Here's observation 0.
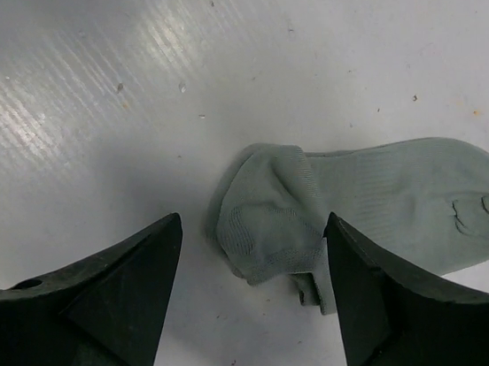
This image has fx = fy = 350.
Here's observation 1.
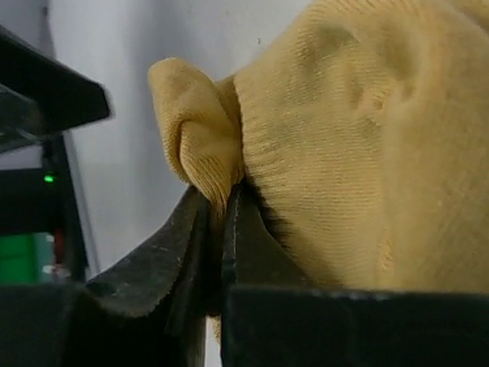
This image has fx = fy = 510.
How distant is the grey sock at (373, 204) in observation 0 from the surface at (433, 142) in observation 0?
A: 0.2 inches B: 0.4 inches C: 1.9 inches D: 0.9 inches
C
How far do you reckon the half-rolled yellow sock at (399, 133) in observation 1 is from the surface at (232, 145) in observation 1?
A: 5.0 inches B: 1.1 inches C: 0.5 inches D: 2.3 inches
D
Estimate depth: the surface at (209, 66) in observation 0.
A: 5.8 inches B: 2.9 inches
A
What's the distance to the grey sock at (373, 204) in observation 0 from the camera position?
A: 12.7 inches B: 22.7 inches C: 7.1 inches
C
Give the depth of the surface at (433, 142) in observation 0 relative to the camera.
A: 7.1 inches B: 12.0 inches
A
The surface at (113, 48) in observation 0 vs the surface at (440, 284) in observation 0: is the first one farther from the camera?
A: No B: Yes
B
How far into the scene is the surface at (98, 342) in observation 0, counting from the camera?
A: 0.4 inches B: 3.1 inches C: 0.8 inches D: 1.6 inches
B
